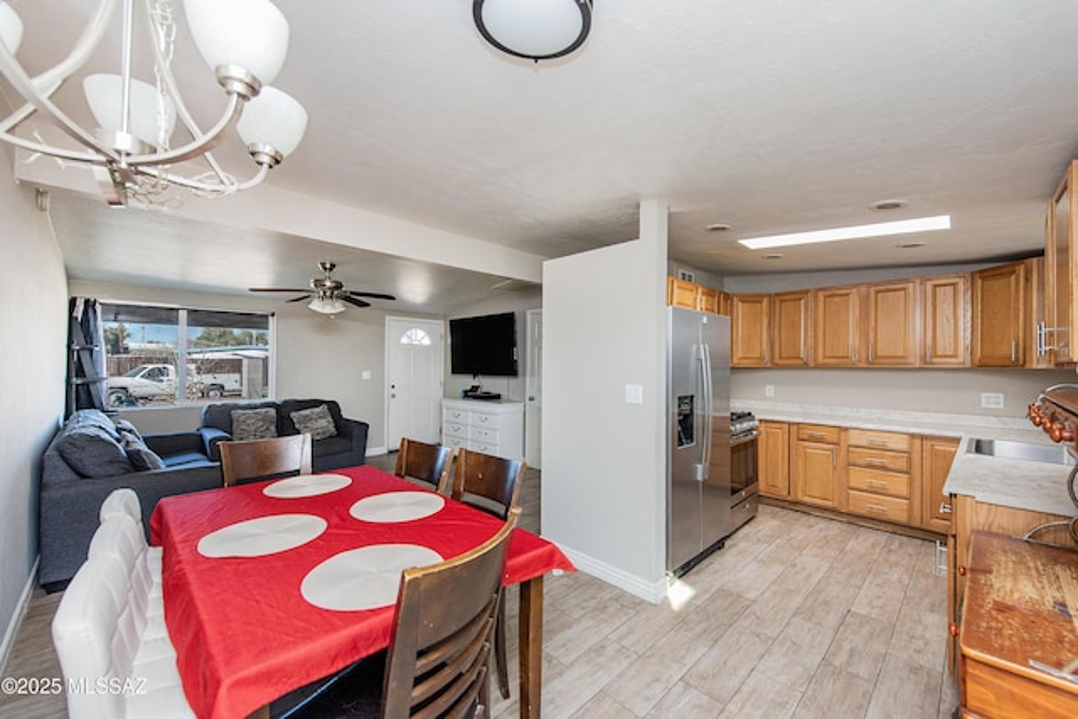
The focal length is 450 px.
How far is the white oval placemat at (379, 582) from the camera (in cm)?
121.5
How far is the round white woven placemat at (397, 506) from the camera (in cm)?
178.8
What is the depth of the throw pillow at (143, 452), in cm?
302.9
